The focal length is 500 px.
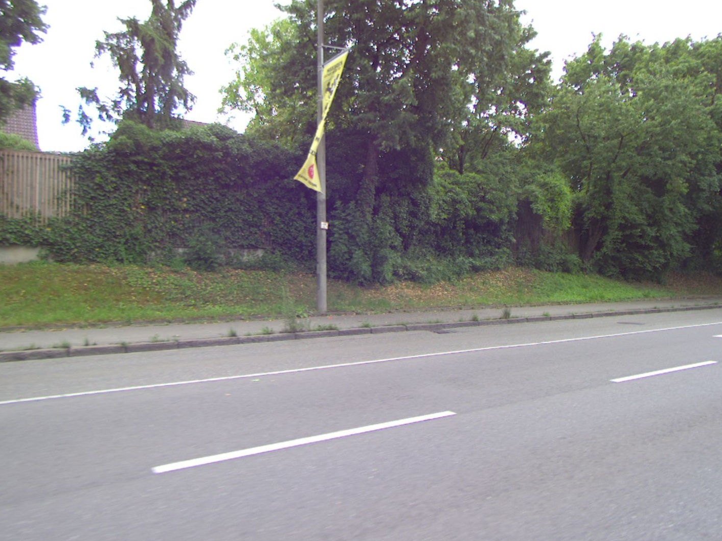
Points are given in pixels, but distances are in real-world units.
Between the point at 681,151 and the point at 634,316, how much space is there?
14.9 m

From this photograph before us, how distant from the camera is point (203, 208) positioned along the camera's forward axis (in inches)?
615

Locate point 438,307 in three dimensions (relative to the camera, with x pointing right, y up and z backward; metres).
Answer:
(2.48, -1.15, -16.76)

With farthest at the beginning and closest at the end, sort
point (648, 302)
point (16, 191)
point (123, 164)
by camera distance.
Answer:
point (648, 302), point (123, 164), point (16, 191)

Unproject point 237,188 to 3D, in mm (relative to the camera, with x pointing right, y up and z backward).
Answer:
(-4139, 2633, -16469)

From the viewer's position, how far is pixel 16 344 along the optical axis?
25.9ft

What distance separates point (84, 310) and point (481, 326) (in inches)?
385

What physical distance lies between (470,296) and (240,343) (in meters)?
11.0

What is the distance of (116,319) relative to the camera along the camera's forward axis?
1096cm

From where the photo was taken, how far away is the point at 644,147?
27.4m

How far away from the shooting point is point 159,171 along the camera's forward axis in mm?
14673

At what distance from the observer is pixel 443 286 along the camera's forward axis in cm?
1943

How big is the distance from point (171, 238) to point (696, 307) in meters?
19.7

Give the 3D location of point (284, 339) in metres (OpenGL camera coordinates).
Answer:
(-1.60, -1.38, -10.31)

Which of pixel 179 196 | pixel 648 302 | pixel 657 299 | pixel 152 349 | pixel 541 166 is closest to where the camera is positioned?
pixel 152 349

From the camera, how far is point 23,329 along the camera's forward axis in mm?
9503

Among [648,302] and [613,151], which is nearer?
[648,302]

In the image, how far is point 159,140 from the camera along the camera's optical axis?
1441 centimetres

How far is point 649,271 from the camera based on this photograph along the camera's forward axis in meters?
29.4

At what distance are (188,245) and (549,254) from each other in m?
18.2

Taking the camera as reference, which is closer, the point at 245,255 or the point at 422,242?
the point at 245,255

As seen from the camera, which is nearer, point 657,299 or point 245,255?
point 245,255

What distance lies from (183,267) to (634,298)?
19.2 m
